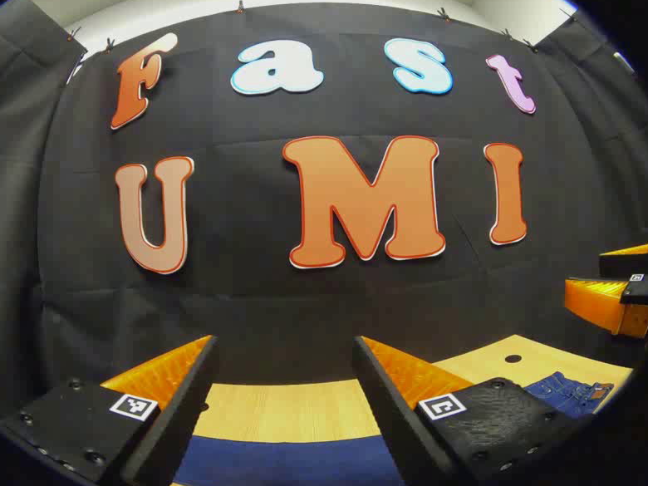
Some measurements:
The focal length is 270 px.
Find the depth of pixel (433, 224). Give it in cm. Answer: 61.2
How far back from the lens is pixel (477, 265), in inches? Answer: 25.3
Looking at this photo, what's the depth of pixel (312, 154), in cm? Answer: 58.3
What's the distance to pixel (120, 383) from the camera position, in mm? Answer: 72
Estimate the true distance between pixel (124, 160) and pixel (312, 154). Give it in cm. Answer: 53.6
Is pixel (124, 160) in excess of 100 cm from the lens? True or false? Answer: False
